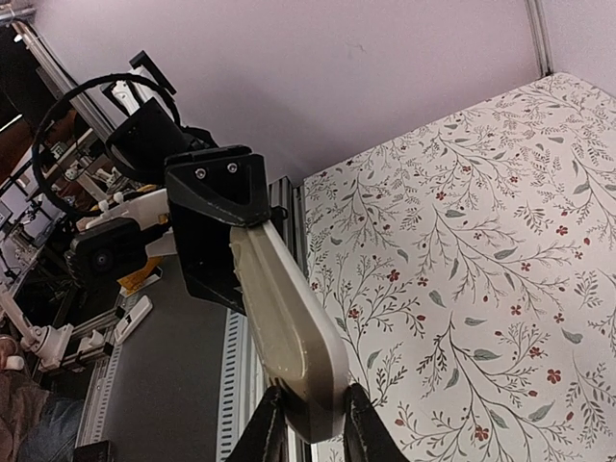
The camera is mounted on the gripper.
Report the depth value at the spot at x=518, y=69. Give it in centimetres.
around 63.0 cm
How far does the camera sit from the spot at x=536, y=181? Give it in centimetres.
around 42.1 cm
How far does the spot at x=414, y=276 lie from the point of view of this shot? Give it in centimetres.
around 43.0 cm
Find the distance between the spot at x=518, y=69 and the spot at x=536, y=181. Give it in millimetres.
around 415 mm
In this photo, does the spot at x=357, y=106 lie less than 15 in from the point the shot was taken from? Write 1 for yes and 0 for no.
0
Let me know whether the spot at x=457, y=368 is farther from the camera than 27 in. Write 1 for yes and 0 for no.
0
